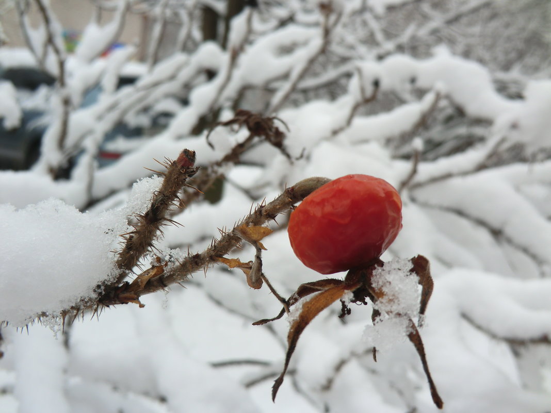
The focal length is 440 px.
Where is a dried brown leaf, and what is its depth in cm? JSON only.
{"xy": [306, 320], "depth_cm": 8.6}
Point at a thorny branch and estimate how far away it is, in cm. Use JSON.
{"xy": [210, 253], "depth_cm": 8.8}
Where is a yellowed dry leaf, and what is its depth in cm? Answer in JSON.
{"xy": [253, 233], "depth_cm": 8.4}
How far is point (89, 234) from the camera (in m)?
0.097
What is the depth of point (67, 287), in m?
0.091
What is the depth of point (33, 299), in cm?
9.0
